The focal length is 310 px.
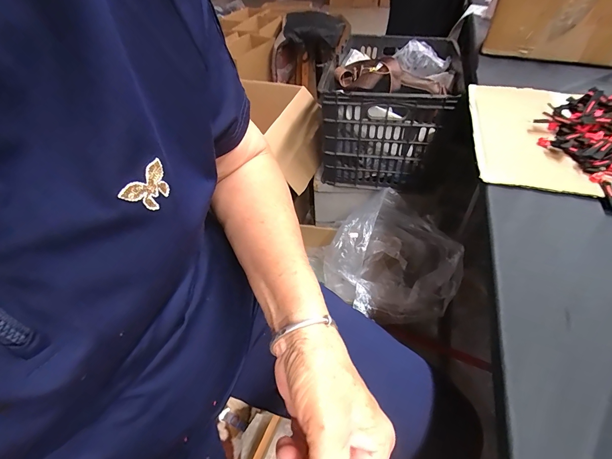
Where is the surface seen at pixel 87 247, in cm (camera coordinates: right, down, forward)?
(-11.2, 0.9, 15.8)

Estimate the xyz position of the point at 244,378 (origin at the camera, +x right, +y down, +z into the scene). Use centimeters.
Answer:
(-7.2, 17.3, 35.9)

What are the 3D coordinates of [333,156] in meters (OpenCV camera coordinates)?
(0.075, -0.202, 0.859)

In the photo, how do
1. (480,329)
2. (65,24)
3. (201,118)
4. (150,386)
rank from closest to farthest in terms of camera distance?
(65,24) → (201,118) → (150,386) → (480,329)

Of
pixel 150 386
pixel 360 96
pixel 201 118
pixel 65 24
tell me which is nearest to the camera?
pixel 65 24

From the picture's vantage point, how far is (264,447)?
0.73 meters

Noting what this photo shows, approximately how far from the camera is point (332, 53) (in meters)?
1.55

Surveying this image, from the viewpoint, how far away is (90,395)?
0.18 m

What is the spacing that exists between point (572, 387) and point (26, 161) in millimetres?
382

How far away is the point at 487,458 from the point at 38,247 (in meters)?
0.85

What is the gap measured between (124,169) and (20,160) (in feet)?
0.13

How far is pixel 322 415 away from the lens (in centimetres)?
16.9

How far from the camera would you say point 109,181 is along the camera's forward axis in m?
0.16

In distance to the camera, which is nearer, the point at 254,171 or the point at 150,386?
the point at 150,386

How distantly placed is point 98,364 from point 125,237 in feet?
0.23

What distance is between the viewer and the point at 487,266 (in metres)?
0.84

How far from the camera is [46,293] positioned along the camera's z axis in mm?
150

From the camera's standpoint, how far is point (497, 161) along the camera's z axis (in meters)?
0.49

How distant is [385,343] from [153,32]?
38.9 cm

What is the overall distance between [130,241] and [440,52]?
107.5 centimetres

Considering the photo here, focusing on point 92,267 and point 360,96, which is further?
point 360,96

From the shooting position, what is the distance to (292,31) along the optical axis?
57.65 inches

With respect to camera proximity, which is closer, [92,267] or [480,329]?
[92,267]
